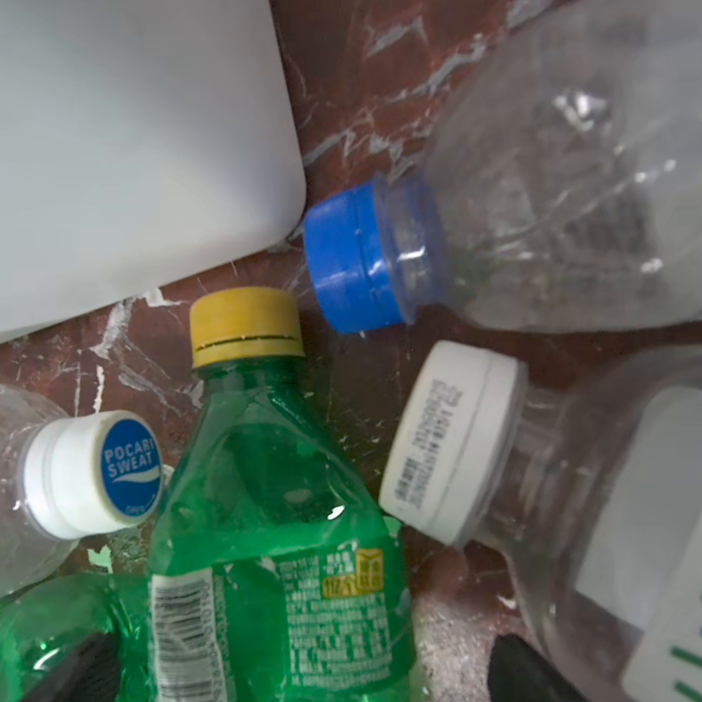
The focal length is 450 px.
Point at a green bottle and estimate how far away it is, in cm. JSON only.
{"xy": [284, 653], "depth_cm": 10.2}
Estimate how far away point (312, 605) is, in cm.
10.3
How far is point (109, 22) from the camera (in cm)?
7.6
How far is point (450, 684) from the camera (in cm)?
12.5
